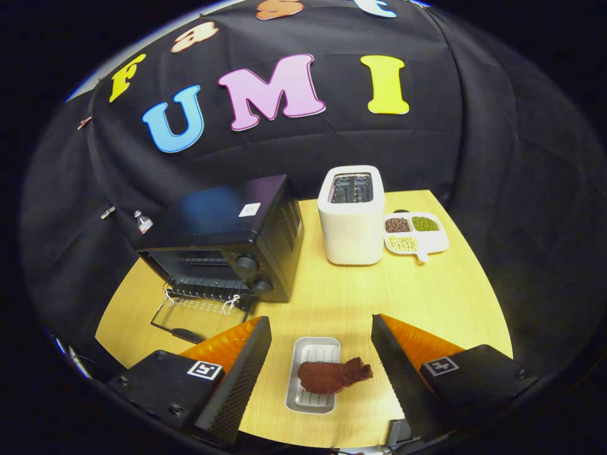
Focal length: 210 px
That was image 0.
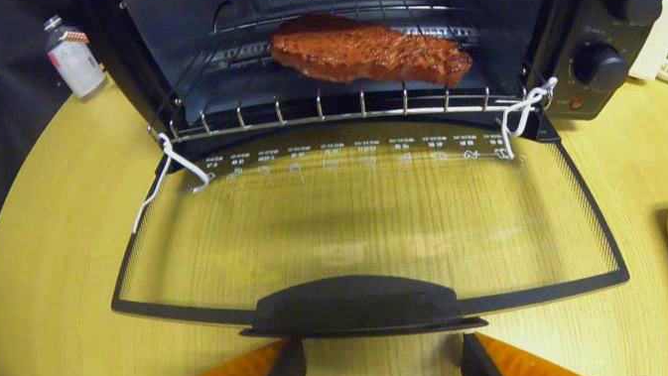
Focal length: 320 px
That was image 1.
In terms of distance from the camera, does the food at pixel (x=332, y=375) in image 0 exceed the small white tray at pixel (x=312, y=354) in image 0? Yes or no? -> No
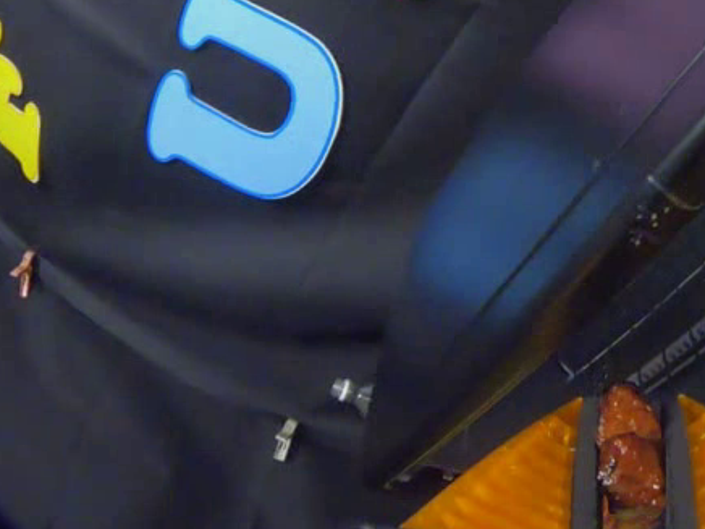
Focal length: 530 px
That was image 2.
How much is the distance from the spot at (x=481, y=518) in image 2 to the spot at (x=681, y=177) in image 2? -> About 0.08 meters apart.
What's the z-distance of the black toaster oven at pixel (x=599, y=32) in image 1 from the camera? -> Approximately 0.12 meters.
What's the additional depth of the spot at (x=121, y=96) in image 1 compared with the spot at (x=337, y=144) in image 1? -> Depth difference is 0.11 meters.
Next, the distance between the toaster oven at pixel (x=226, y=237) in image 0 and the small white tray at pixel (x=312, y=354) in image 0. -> About 0.25 meters, straight-line.
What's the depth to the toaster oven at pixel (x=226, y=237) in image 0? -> The depth is 0.29 meters.
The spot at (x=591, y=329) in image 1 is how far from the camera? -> It's about 0.13 meters away.
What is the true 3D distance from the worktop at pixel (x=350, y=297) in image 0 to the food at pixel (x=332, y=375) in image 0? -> Somewhere around 0.19 meters.
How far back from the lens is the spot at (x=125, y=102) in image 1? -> It's roughly 0.32 meters from the lens.
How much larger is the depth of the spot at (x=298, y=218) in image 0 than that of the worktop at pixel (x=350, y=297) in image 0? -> That's about 0.14 meters.
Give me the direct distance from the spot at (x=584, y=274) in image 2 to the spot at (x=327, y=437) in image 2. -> Estimated: 0.89 meters.
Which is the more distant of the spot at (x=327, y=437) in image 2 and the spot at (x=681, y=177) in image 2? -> The spot at (x=327, y=437) in image 2 lies farther out.
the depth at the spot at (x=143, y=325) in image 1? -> 0.17 meters.
